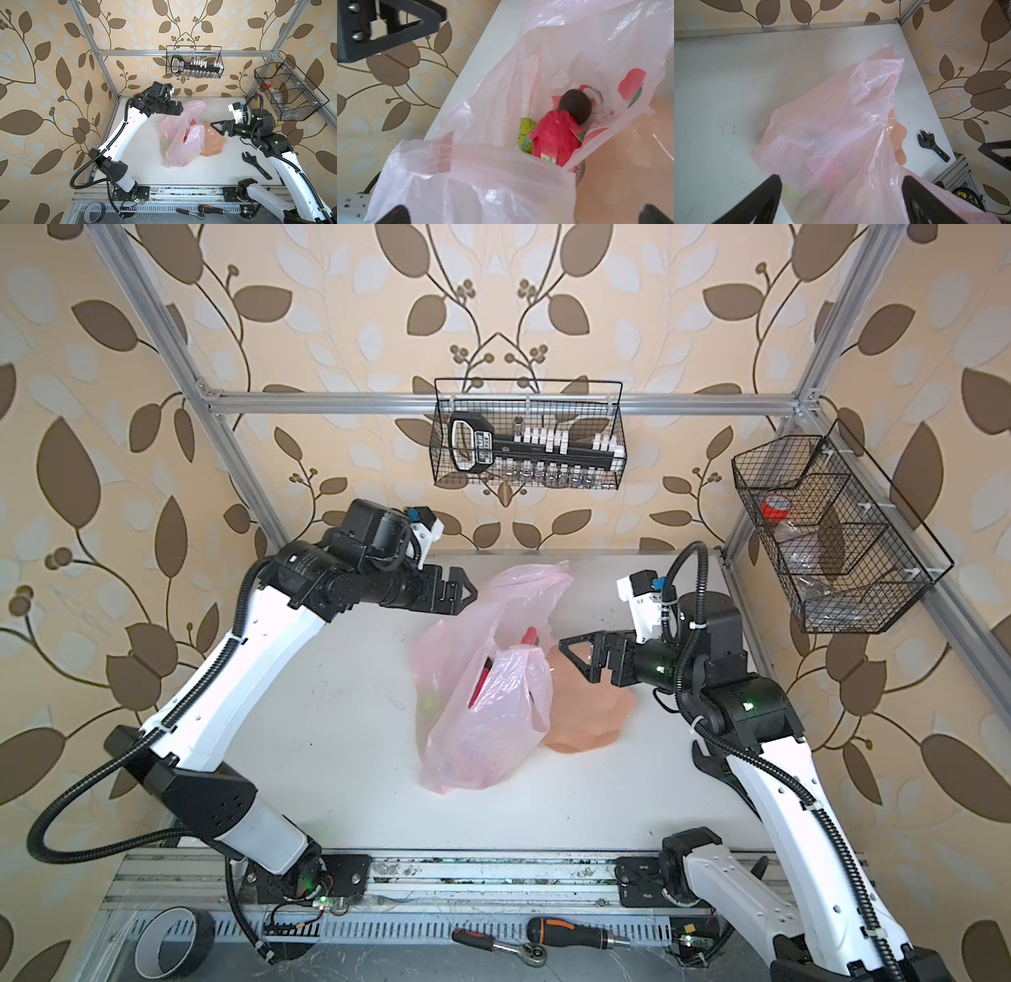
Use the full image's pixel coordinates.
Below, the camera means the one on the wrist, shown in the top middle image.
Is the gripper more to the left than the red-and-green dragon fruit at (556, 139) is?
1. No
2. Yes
2
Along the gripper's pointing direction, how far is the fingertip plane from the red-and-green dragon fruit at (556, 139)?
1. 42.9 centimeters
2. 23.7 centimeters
2
